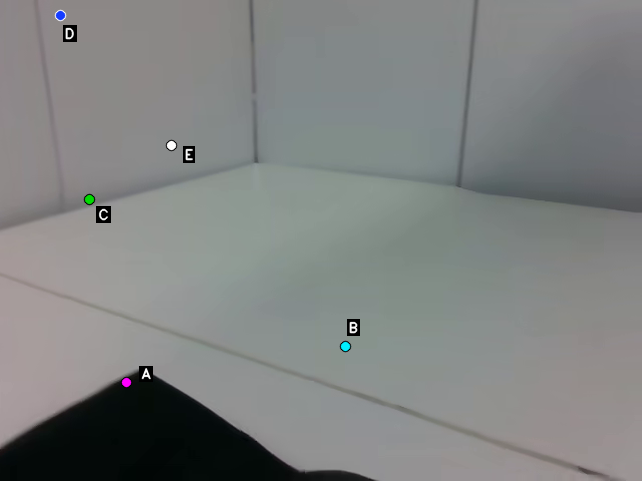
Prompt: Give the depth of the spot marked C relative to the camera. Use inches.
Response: ~35.4 inches

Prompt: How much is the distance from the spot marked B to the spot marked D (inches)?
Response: ~24.2 inches

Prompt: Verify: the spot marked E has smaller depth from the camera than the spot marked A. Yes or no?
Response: no

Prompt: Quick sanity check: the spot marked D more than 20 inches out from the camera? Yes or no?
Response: yes

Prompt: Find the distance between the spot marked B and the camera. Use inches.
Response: ~18.6 inches

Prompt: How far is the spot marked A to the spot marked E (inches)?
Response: ~25.2 inches

